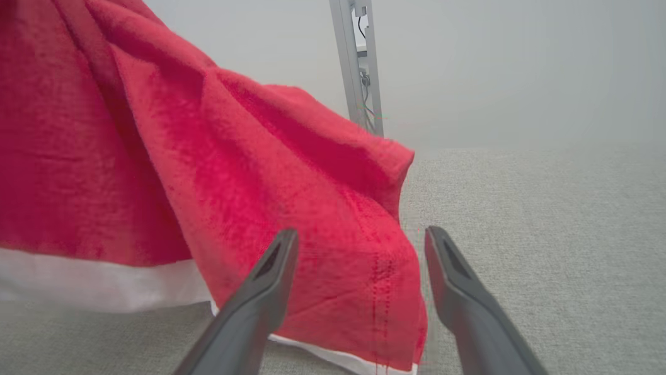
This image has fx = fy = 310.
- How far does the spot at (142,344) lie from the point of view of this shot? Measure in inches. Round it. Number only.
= 8
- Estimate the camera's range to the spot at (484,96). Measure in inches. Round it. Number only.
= 25
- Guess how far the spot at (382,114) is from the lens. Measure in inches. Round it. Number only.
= 27
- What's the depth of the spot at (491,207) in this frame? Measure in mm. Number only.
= 261
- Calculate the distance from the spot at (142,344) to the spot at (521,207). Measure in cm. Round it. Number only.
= 30
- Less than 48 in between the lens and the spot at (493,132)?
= Yes.
